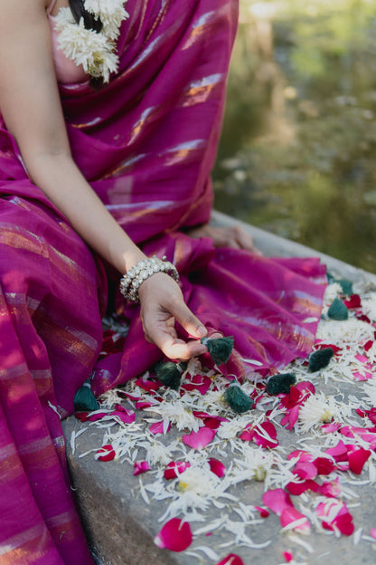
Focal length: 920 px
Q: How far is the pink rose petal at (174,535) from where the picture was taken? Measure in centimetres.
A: 98.5 centimetres
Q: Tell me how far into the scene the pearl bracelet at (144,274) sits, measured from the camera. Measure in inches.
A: 46.1 inches
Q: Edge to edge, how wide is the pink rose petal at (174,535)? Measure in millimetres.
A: 40 millimetres
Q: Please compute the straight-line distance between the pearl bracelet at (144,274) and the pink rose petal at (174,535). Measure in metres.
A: 0.338 metres
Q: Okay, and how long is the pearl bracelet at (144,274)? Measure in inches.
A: 2.8 inches
